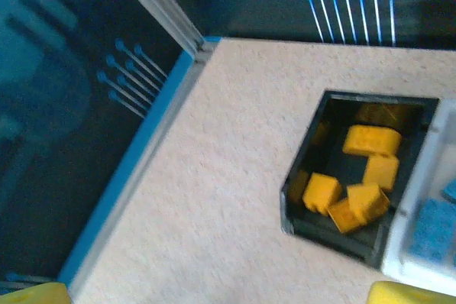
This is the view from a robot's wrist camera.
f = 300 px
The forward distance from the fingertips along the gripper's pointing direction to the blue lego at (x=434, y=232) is 7.3 inches.
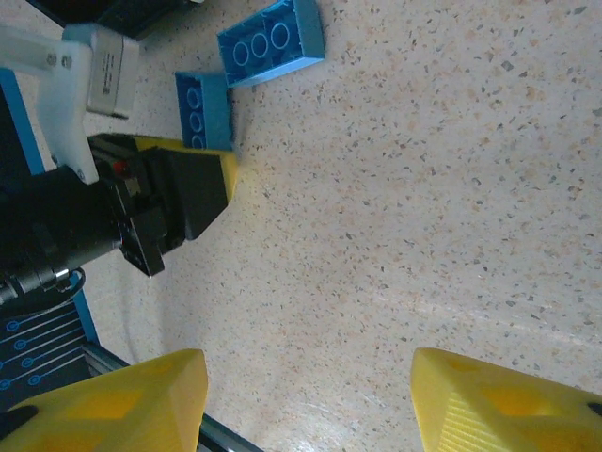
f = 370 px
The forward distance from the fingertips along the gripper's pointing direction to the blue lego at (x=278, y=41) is 6.3 inches.
